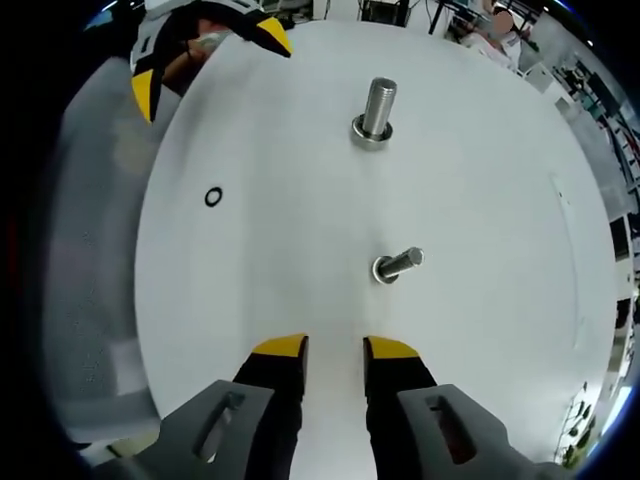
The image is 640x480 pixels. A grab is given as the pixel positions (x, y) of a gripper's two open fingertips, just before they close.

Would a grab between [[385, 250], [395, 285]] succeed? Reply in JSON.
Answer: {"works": true}

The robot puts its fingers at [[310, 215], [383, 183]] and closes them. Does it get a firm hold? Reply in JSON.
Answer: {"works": false, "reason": "misses"}

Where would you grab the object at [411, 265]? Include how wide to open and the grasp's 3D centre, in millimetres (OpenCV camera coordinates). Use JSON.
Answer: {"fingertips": [[350, 272], [436, 261]], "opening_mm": 57, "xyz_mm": [41, 13, 121]}

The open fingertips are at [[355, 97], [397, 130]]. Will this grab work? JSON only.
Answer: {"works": true}

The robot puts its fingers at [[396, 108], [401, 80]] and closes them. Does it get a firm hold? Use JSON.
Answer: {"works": false, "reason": "finger_hits_object"}

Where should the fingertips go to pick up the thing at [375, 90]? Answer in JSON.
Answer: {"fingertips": [[351, 106], [402, 120]]}

